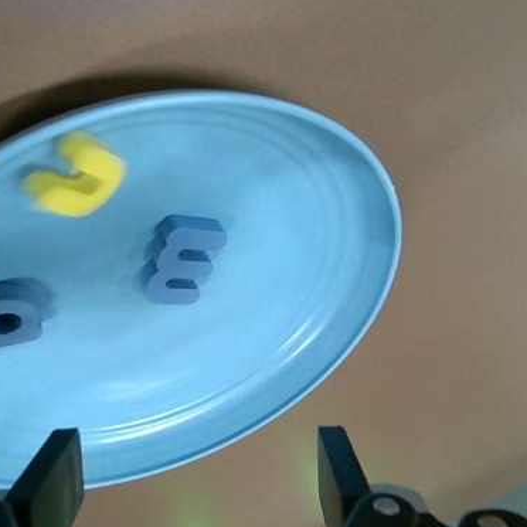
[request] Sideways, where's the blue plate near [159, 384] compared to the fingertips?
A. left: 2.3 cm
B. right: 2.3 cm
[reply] A
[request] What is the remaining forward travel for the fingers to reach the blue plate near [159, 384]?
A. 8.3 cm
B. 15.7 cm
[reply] A
